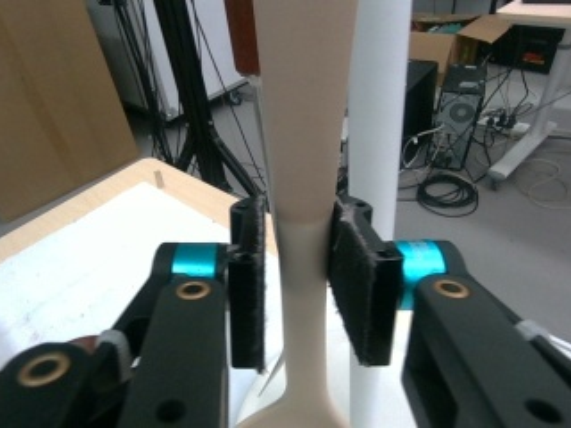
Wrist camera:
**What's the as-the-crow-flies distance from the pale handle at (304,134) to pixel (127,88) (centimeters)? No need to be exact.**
239 centimeters

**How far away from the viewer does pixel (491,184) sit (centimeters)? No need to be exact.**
159 centimeters

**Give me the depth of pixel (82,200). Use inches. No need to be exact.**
26 inches

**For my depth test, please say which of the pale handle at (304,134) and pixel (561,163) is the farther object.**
Pixel (561,163)

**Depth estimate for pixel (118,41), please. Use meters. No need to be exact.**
1.99 meters

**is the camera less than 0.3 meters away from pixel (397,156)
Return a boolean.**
True

